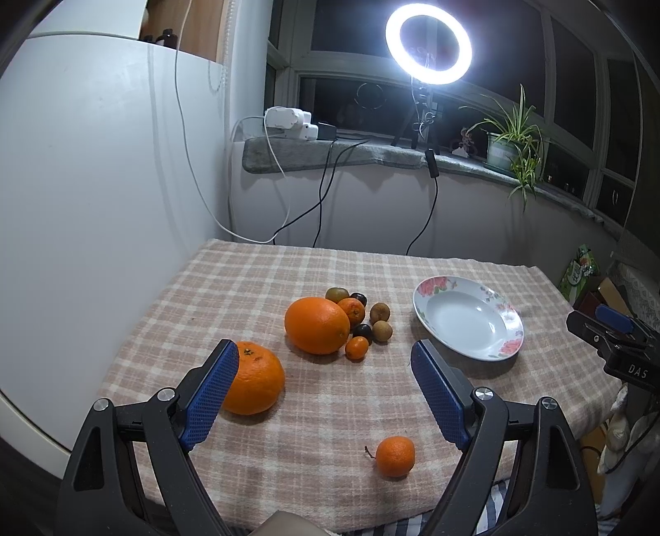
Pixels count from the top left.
**Range to the spot at pixel column 513, row 332 (inches)? Reply in plain English.**
I'd estimate 10.9 inches.

**Is the camera more than 30 inches away from the bench at column 256, row 280?**
no

**What's the distance from my viewpoint to the spot at pixel column 301, row 176 (inches)? Reply in plain English.**
About 22.2 inches.

**camera to the spot at pixel column 521, row 249 longer than camera to the big orange at column 317, row 326?**
yes

**I want to know how far the bench at column 256, row 280 is from the small dark fruits at column 364, row 331. [inches] Reply in plain English.**
The distance is about 7.5 inches.

**Tell me the distance from the viewpoint to the small dark fruits at column 364, row 331. [inches] Reply in plain English.**
The small dark fruits at column 364, row 331 sits about 11.5 inches away.

